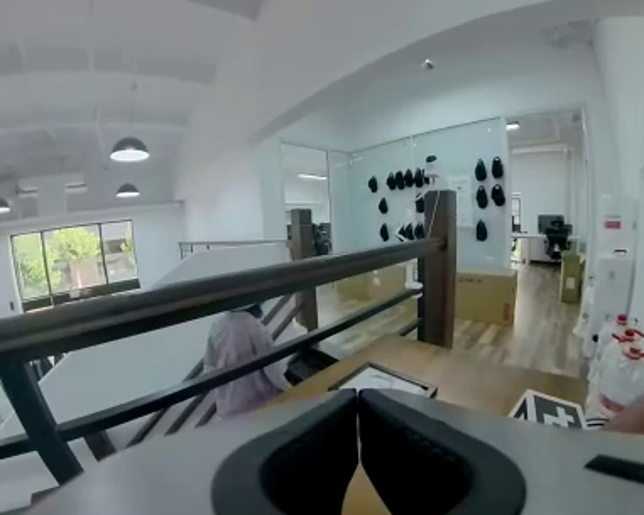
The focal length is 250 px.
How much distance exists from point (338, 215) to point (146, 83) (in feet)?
11.765

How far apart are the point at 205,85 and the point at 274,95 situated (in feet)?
7.054

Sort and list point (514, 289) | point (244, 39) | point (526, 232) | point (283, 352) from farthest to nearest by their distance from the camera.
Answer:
point (526, 232) > point (244, 39) > point (514, 289) > point (283, 352)

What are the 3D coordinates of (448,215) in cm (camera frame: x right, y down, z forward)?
(68.1, -23.5, 126.8)

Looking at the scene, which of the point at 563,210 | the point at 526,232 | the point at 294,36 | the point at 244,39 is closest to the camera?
the point at 294,36

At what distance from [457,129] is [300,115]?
1.994m

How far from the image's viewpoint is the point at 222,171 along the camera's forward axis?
3.813 metres

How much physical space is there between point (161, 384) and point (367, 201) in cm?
352.1

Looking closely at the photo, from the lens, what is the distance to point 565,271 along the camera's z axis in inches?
98.66

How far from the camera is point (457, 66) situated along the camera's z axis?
2.464 meters

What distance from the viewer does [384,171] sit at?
365.9 cm

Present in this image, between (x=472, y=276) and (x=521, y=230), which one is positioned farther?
(x=521, y=230)

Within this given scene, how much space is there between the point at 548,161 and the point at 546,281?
2.829 meters

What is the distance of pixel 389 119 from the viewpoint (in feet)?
11.047

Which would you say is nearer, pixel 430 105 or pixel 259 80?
pixel 259 80

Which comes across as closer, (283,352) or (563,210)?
(283,352)

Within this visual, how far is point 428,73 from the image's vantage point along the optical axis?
263.5 centimetres

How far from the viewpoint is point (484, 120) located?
2483mm

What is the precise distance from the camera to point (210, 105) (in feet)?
11.369

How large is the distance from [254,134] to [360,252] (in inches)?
92.22

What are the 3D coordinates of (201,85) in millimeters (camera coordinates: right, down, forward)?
(-1907, -2657, 3424)

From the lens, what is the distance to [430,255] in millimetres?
1254

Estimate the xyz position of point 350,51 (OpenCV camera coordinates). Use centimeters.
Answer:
(16.0, -141.2, 147.2)
